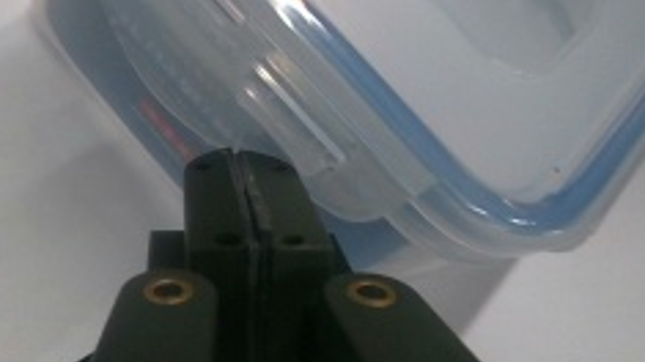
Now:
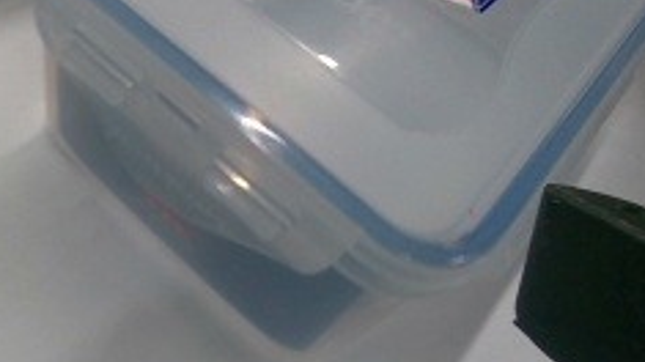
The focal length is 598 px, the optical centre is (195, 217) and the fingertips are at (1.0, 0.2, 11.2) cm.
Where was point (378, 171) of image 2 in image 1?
[451, 107]
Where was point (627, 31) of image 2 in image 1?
out of view
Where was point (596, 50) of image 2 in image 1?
out of view
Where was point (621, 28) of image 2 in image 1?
out of view
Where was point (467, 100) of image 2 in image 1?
[554, 36]
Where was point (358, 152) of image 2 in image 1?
[432, 78]
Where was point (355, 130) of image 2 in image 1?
[430, 51]
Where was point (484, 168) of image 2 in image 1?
[572, 119]
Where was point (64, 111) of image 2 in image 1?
out of view
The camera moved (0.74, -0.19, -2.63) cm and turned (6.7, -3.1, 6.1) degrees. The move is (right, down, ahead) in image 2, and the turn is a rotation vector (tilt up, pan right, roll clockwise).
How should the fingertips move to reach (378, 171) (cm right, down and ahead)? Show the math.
Same point in image 1: (451, 107)
Lens distortion: small
With the camera's turn undone = (451, 107) rotated by (-6.7, 3.1, -6.1) degrees = (476, 148)
Parallax in x = 476 - 378 = 98 px
Pixels from centre = 476 - 195 = 281 px
Depth = (focal length * move right - pixels from centre * move ahead) / parallax = (598 * 0.74 - 281 * (-2.63)) / 98 = (442.52 - (-739.03)) / 98 = 1181.55 / 98 = 12.1 cm
Right of the camera = (x - centre x) * depth / focal length = (378 - 195) * 12.1 / 598 = 3.7 cm
Down from the camera = (y - centre y) * depth / focal length = (171 - 217) * 12.1 / 598 = -0.9 cm
From the fingertips = (right, down, depth) - fingertips = (3.7, -0.9, 12.1) - (1.0, 0.2, 11.2) = (2.7, -1.1, 0.9) cm
If I closed now, would that point be between the fingertips? maybe
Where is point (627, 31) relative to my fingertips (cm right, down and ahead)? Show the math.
Same point in image 1: out of view, so can't triangulate
Depth by eye: about 16.1 cm
Right of the camera: about 11.8 cm
Down from the camera: about -5.1 cm
From the fingertips = (right, down, depth) - fingertips = (11.8, -5.1, 16.1) - (1.0, 0.2, 11.2) = (10.8, -5.3, 4.9) cm
If I closed now, would that point be between the fingertips? no
